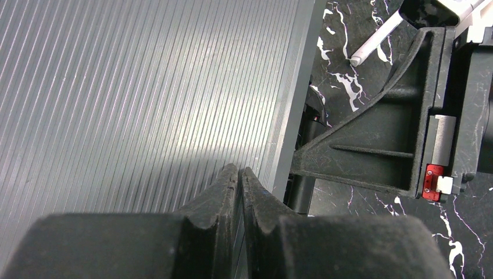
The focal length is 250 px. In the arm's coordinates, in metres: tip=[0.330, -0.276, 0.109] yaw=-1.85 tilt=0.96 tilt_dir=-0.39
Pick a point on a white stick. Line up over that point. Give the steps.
White stick: pixel (354, 60)
Spot straight below the gripper: (237, 171)
Gap right in the picture ≈ 0.140 m
Gap up in the picture ≈ 0.115 m
Picture right, in the arm's axes = (cos(yaw), sin(yaw)) = (cos(-1.85), sin(-1.85)) = (-0.276, -0.961)
Picture up, in the arm's axes = (-sin(yaw), cos(yaw)) = (0.961, -0.276)
Move = gap right × picture right + gap up × picture up = 0.140 × (-0.276, -0.961) + 0.115 × (0.961, -0.276) = (0.072, -0.166) m
New position = tip + move = (0.330, -0.276) + (0.072, -0.166) = (0.402, -0.442) m
Length of the move = √(0.072² + (-0.166)²) = 0.181 m
Lined up already (within 0.02 m)? 0.181 ≥ 0.02, so no
